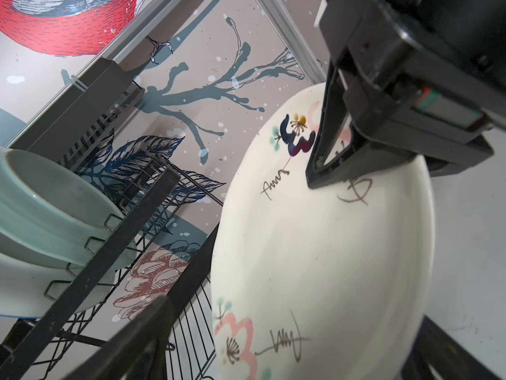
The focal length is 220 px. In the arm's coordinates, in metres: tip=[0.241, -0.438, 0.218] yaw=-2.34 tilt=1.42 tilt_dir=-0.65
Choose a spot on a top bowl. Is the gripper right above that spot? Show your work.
Top bowl: at (30, 204)
Going straight down, the gripper lands at: (321, 334)
Offset right in the picture ≈ -0.194 m
Offset up in the picture ≈ 0.100 m
Picture right, in the arm's axes = (cos(yaw), sin(yaw)) = (cos(-2.34), sin(-2.34)) = (-0.696, -0.718)
Picture up, in the arm's axes = (-sin(yaw), cos(yaw)) = (0.718, -0.696)
Move = offset right × picture right + offset up × picture up = -0.194 × (-0.696, -0.718) + 0.100 × (0.718, -0.696) = (0.207, 0.070) m
Goal = tip + move = (0.241, -0.438) + (0.207, 0.070) = (0.448, -0.368) m
Length of the move = √(0.207² + 0.070²) = 0.219 m
Lined up (within 0.02 m)? 0.219 ≥ 0.02, so no
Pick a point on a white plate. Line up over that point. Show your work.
White plate: at (321, 264)
Going straight down, the gripper lands at: (321, 334)
Offset right in the picture ≈ 0.010 m
Offset up in the picture ≈ 0.030 m
Picture right, in the arm's axes = (cos(yaw), sin(yaw)) = (cos(-2.34), sin(-2.34)) = (-0.696, -0.718)
Picture up, in the arm's axes = (-sin(yaw), cos(yaw)) = (0.718, -0.696)
Move = offset right × picture right + offset up × picture up = 0.010 × (-0.696, -0.718) + 0.030 × (0.718, -0.696) = (0.015, -0.028) m
Goal = tip + move = (0.241, -0.438) + (0.015, -0.028) = (0.256, -0.466) m
Length of the move = √(0.015² + (-0.028)²) = 0.032 m
Lined up already (within 0.02 m)? 0.032 ≥ 0.02, so no
